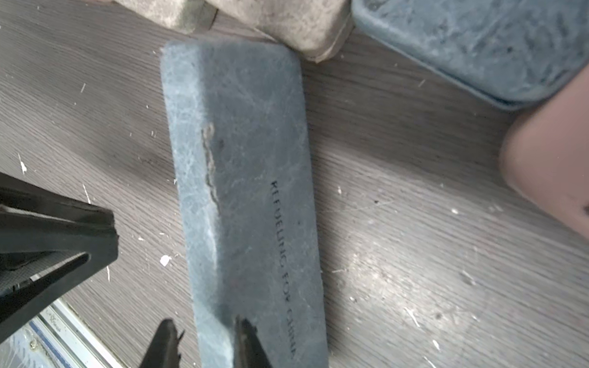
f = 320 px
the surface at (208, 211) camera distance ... 10 cm
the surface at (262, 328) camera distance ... 13 cm
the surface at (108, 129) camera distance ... 22 cm
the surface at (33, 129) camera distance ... 26 cm
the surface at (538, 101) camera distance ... 11 cm
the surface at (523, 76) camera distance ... 11 cm
